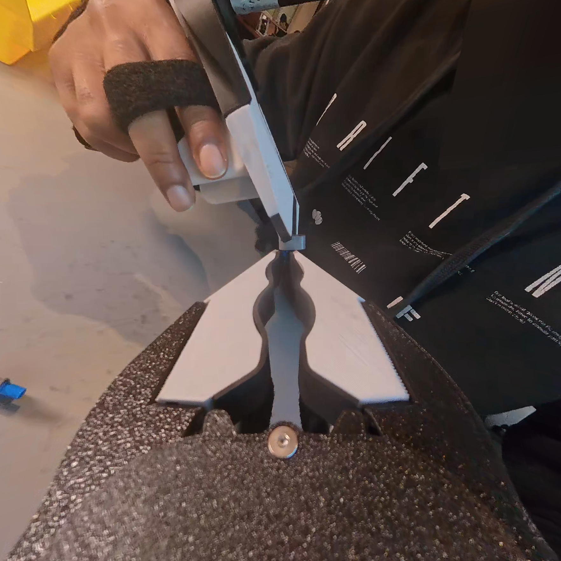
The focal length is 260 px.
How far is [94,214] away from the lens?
21.3 centimetres

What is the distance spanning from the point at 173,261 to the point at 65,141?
0.16m

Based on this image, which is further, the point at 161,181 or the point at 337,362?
the point at 161,181

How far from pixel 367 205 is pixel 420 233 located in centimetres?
5.4

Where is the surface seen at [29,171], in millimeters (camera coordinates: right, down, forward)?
(-193, -84, 206)

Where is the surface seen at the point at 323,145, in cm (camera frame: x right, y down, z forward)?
(4.5, -14.0, 26.4)

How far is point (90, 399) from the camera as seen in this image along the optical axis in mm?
138

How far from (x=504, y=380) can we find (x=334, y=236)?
0.17 meters

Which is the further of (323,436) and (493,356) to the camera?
(493,356)

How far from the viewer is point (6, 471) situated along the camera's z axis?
0.11 meters

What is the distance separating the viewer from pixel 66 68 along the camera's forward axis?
0.457ft

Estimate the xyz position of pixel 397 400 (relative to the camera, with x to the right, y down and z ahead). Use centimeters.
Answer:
(2.9, 3.0, 6.3)

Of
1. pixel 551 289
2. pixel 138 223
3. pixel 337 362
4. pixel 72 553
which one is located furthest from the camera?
pixel 138 223

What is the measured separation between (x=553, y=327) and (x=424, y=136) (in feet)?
0.55

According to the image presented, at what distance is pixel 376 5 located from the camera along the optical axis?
0.782 feet

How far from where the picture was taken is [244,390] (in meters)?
0.07

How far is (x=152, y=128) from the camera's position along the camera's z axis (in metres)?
0.13

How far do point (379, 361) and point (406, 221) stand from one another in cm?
18.1

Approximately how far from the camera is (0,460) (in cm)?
11.0

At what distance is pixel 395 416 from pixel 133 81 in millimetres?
163

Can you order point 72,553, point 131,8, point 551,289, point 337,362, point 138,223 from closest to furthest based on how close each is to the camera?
point 72,553
point 337,362
point 131,8
point 551,289
point 138,223

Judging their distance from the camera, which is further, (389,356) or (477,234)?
(477,234)

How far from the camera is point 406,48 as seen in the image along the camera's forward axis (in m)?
0.22
